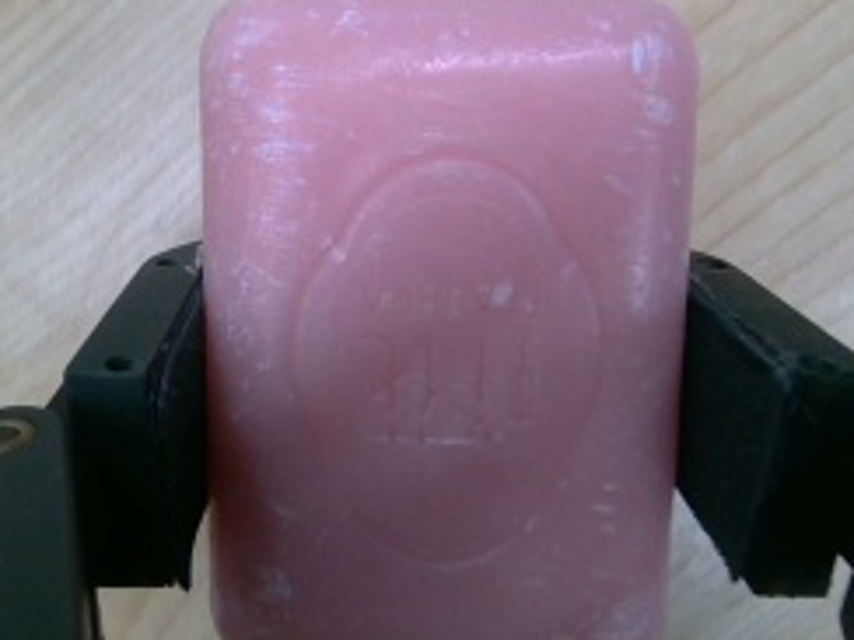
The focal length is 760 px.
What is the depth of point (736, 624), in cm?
13.0
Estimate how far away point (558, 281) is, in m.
0.074
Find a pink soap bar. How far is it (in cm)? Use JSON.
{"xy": [449, 131], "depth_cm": 7.1}
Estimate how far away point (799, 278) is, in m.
0.122
